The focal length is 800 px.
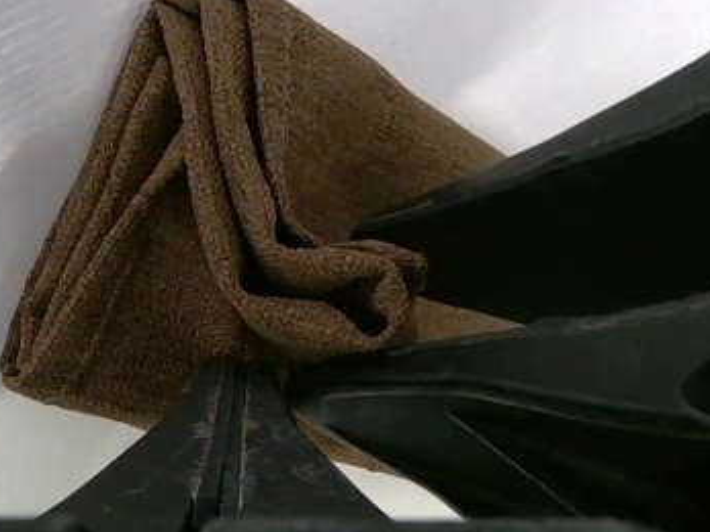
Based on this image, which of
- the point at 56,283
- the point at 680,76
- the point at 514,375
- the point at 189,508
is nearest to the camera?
the point at 189,508

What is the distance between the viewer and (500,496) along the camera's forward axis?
12.3 centimetres

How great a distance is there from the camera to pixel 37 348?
0.136 meters

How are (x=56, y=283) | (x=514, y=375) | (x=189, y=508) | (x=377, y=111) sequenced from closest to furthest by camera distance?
(x=189, y=508)
(x=514, y=375)
(x=56, y=283)
(x=377, y=111)

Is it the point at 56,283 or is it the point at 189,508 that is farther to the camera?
the point at 56,283

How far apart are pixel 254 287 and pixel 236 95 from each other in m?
0.033

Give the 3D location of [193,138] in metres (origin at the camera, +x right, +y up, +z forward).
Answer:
(-0.028, 0.022, 0.136)

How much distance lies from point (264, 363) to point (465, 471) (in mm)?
38

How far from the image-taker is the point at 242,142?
0.135 metres

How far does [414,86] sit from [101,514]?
5.97 inches

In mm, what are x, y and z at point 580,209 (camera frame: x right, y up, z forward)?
(36, 9, 133)

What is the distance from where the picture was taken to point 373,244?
141mm

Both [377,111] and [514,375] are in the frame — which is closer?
[514,375]

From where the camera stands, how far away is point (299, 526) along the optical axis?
3.4 centimetres

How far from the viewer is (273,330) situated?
12.7 cm

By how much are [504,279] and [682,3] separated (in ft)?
0.547

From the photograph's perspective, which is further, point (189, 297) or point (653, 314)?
point (189, 297)

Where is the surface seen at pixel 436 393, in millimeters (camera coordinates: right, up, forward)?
(11, -18, 113)

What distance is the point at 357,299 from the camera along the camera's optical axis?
133 mm

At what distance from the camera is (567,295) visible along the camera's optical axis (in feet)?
0.487

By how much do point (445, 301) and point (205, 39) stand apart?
67 mm

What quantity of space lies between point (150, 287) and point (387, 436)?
1.98 inches

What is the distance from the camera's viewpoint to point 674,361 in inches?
3.47
